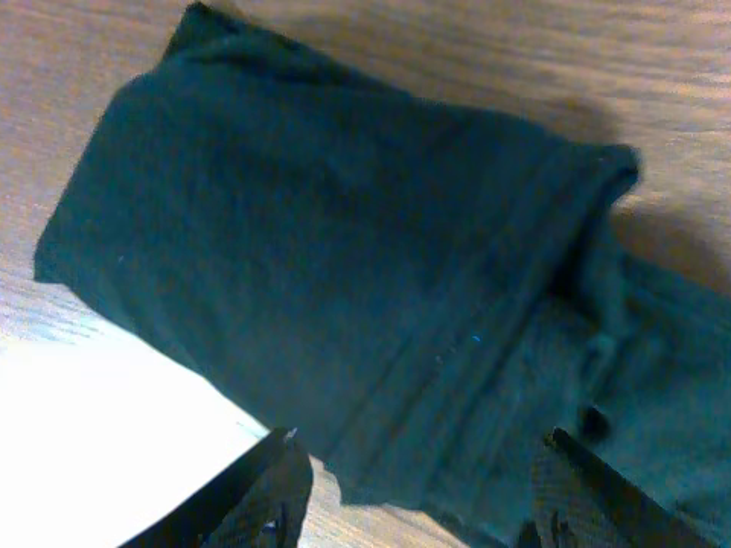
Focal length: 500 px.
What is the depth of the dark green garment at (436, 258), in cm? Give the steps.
Actual span: about 13.1 cm
Opposite edges: (356, 501), (486, 111)
Apparent span = sqrt((486 - 356)^2 + (501 - 111)^2) = 411 px
Depth = focal length * actual span / apparent span = 500 * 13.1 / 411 = 15.9 cm
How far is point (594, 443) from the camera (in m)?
0.137
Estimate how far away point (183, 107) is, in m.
0.174
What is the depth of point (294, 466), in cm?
9.4
